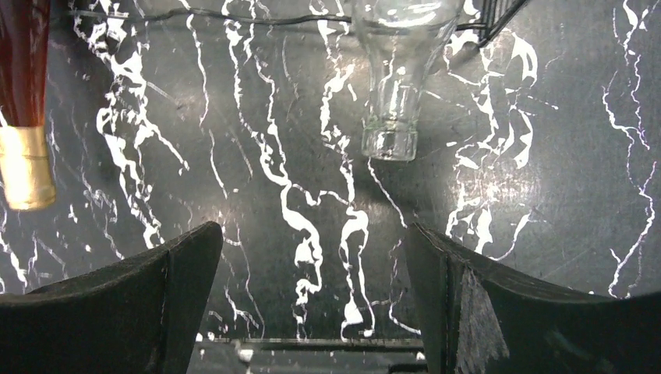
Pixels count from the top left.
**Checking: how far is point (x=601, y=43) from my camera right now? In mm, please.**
Somewhere near 191 mm.

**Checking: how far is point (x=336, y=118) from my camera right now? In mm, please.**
Somewhere near 235 mm.

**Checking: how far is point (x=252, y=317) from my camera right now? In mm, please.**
Somewhere near 290 mm.

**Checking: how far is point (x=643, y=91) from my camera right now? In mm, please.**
Somewhere near 192 mm.

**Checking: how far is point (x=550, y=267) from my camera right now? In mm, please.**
Somewhere near 226 mm.

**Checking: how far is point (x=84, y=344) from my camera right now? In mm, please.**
Somewhere near 65 mm.

